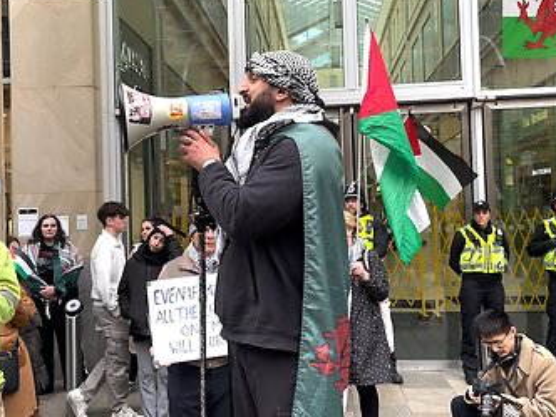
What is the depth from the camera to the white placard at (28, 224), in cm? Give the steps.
Edge pixels: (28, 207), (28, 237)
Actual span parallel to the image plane ≈ 33.4 cm
Span in the image = 237 - 207 = 30 px
Focal length ≈ 780 px
Depth = focal length × actual span / span in the image = 780 × 33.4 / 30 = 868.4 cm
